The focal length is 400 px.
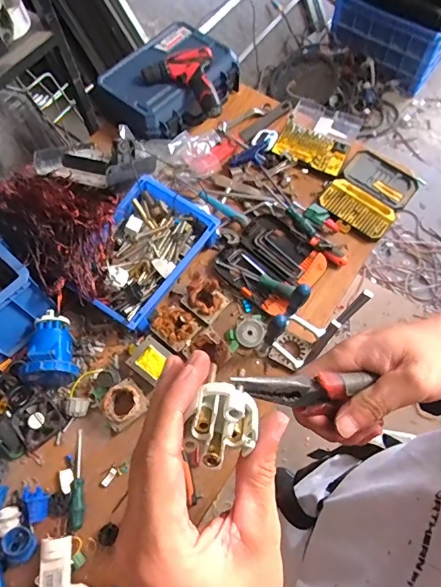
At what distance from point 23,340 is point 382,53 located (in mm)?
2566

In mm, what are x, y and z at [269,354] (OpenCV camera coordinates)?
(108, 133, 871)

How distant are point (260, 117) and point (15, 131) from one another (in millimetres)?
815

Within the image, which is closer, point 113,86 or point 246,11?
point 113,86

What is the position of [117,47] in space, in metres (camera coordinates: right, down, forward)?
(-0.453, -1.087, 1.852)

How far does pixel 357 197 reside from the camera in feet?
3.465

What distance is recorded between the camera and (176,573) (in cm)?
15.7

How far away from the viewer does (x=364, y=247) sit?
99.1 cm

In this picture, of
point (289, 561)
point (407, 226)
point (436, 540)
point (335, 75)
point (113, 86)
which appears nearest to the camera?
point (436, 540)

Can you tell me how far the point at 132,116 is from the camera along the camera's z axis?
1.086m

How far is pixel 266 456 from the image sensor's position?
190 millimetres

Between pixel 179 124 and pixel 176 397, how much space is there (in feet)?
3.417

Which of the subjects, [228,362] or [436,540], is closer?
[436,540]

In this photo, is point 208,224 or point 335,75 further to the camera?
point 335,75

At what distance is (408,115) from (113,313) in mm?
2392

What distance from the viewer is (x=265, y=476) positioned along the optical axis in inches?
7.42

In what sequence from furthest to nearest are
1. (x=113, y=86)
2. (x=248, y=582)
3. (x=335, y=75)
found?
1. (x=335, y=75)
2. (x=113, y=86)
3. (x=248, y=582)

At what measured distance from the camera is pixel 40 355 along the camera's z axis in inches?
30.80

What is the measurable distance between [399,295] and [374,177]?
33.95 inches

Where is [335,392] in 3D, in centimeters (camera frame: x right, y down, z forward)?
(7.1, 6.1, 24.3)

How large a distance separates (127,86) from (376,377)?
1071 mm

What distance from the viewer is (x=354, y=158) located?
1.090 meters

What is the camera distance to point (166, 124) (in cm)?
107.7
